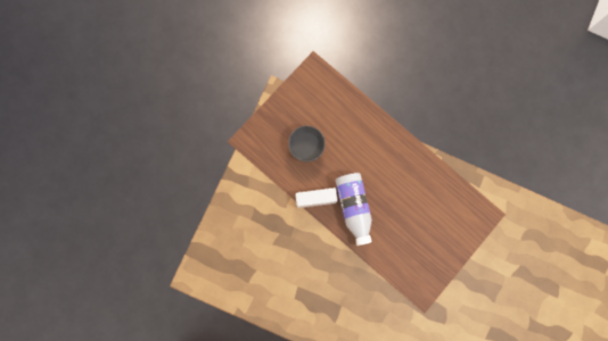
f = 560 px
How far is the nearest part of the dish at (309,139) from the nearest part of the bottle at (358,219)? roughly 5.9 centimeters
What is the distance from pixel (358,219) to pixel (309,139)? roughly 21.1 centimeters
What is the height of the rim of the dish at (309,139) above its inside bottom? roughly 2.3 centimeters
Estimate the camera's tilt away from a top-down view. roughly 12 degrees
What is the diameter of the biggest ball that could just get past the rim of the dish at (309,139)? roughly 7.5 centimeters
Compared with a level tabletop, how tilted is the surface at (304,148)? roughly 0 degrees
